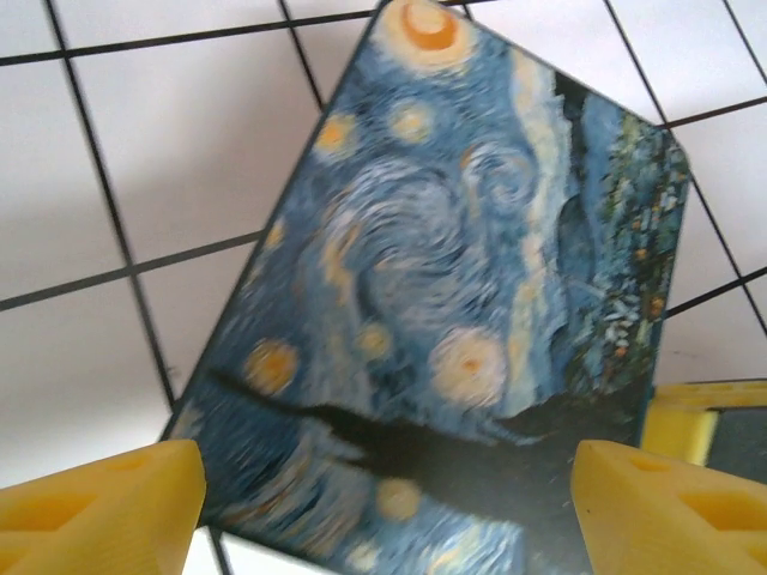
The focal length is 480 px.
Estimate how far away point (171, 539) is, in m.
0.082
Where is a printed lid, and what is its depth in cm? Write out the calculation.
Position in the image: (467, 276)
Edges: (261, 235), (643, 418)
Size in the image = sqrt((643 - 261)^2 + (418 - 235)^2) = 424 px
True size: about 12.7 cm
Depth = focal length * true size / size in the image = 480 * 12.7 / 424 = 14.4 cm
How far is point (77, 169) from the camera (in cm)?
19.1
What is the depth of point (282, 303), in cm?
12.5
